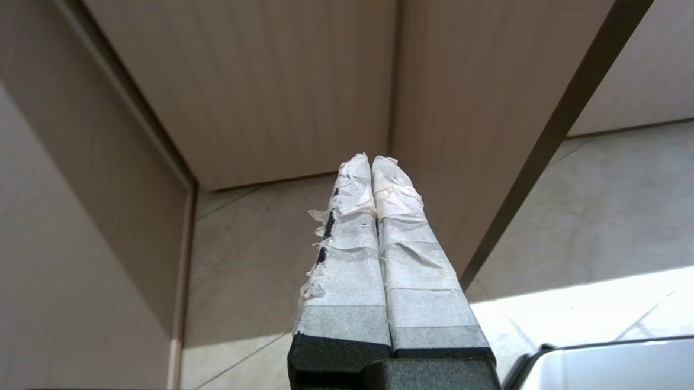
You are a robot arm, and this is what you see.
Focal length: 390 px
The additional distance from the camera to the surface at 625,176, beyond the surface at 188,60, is 32.1 centimeters.
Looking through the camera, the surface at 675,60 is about 75.2 centimeters away.
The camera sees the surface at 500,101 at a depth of 25.3 centimeters.
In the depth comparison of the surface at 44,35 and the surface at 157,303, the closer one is the surface at 44,35.
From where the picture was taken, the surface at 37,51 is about 44.6 centimeters away.
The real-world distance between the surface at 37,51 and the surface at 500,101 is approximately 52.0 centimeters.
